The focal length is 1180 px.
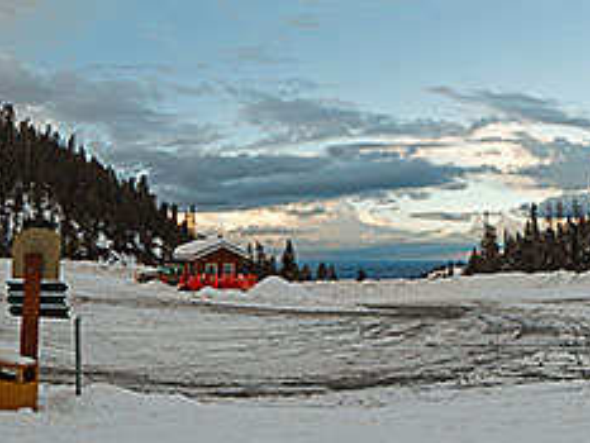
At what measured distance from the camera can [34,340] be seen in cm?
1571

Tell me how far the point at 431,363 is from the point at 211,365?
412 centimetres

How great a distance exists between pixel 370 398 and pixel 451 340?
10.5 meters

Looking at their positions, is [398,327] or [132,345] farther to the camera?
[398,327]

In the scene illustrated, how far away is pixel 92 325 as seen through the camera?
103 ft

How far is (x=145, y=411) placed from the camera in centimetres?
1532

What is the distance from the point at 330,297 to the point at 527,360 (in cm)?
2965

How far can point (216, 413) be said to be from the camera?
50.9 feet

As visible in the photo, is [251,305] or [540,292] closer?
[251,305]

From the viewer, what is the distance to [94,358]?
23.4 meters

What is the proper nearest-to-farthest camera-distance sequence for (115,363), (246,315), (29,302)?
(29,302) < (115,363) < (246,315)

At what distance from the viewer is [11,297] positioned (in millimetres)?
15983

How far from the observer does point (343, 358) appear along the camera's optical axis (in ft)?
77.4

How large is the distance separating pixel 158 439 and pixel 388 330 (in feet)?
58.9

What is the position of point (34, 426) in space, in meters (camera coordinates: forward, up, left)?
(13.64, -2.26, 2.81)

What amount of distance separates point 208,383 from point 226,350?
5.63 metres

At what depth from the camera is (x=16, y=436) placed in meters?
13.1

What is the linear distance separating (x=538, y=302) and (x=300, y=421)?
31263 mm

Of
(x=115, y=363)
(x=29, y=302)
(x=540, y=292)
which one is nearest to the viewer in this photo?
(x=29, y=302)

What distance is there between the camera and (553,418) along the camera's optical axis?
14761 mm

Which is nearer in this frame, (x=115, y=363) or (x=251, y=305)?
(x=115, y=363)

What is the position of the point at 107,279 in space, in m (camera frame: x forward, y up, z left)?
(59.81, -2.84, 8.92)

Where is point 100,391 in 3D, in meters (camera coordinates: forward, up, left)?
(17.00, -2.35, 2.64)
